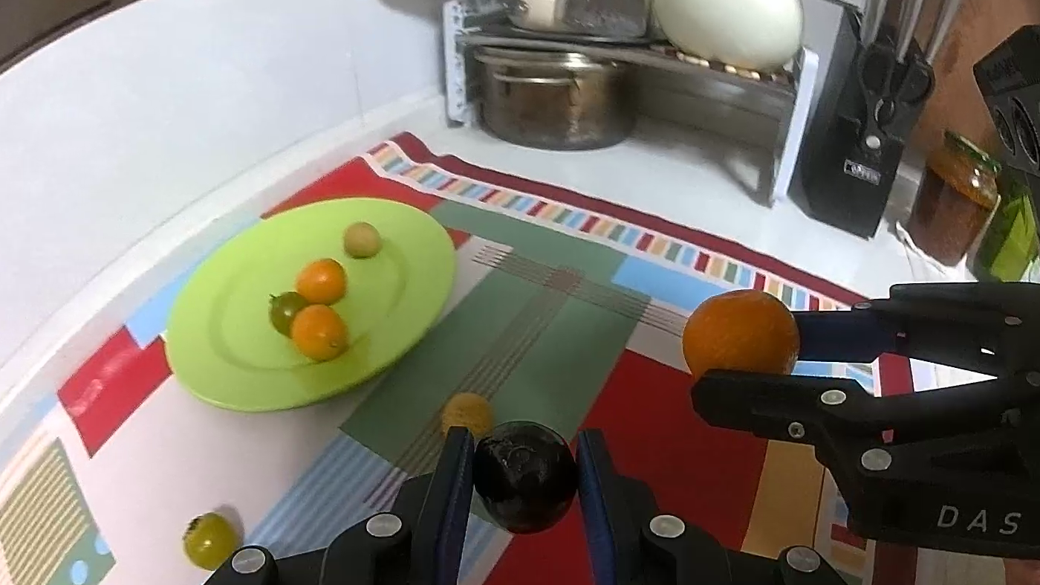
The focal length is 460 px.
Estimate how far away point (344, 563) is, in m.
0.065
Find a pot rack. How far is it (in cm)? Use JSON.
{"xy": [474, 23], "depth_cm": 45.6}
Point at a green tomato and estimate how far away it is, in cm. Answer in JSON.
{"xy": [209, 540], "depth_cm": 15.4}
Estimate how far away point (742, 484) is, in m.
0.204
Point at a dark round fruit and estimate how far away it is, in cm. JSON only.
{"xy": [523, 469], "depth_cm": 10.9}
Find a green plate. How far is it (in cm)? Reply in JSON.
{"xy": [226, 351], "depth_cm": 25.5}
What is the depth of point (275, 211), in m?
0.362
